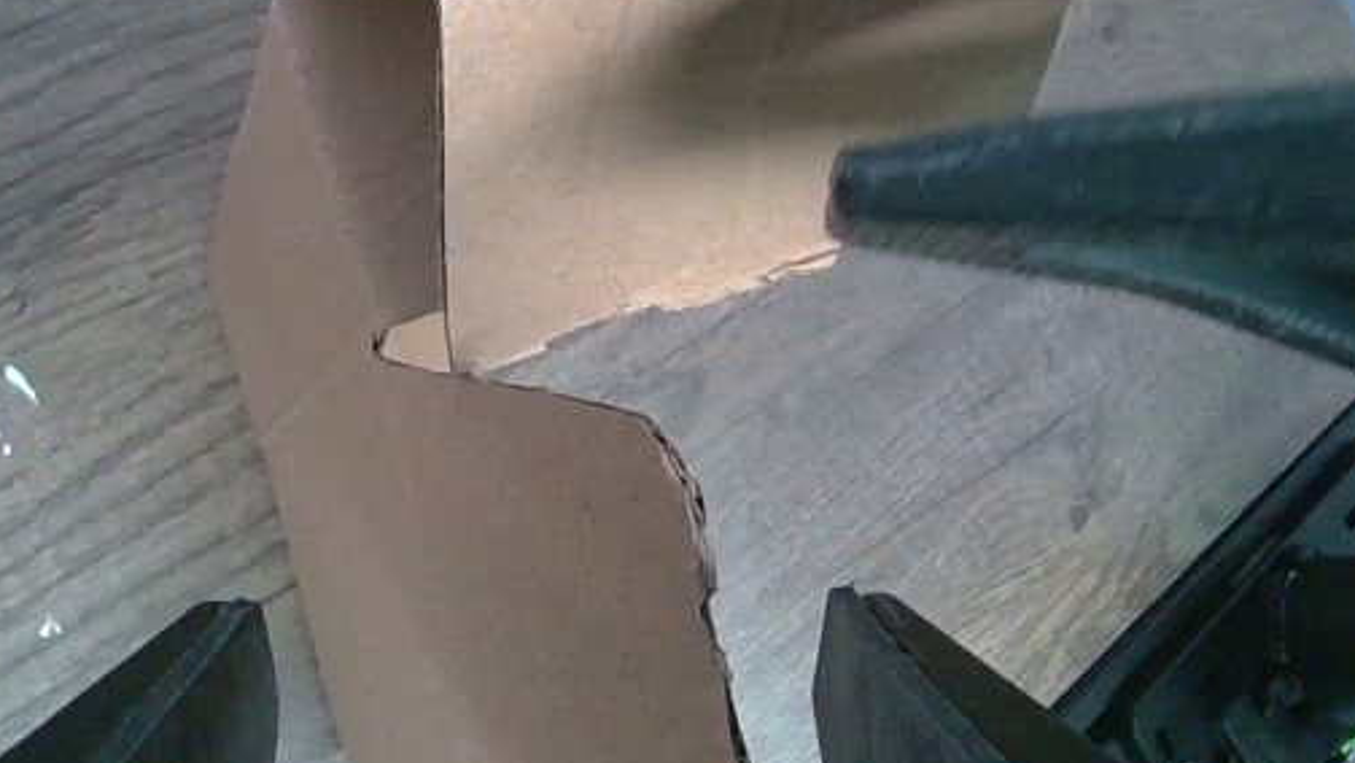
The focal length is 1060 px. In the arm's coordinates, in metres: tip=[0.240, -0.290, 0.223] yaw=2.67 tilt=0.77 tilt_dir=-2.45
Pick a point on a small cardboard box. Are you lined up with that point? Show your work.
Small cardboard box: pixel (540, 122)
Going straight down, the gripper lands at: (268, 593)
Error right in the image ≈ -0.001 m
Error up in the image ≈ 0.051 m
Image right, in the arm's axes = (cos(yaw), sin(yaw)) = (cos(2.67), sin(2.67)) = (-0.891, 0.454)
Image up, in the arm's axes = (-sin(yaw), cos(yaw)) = (-0.454, -0.891)
Move = error right * image right + error up * image up = -0.001 * (-0.891, 0.454) + 0.051 * (-0.454, -0.891) = (-0.022, -0.046) m
Goal = tip + move = (0.240, -0.290) + (-0.022, -0.046) = (0.218, -0.336) m
Length of the move = sqrt((-0.022)^2 + (-0.046)^2) = 0.051 m
Lined up (within 0.02 m)? 0.051 >= 0.02, so no
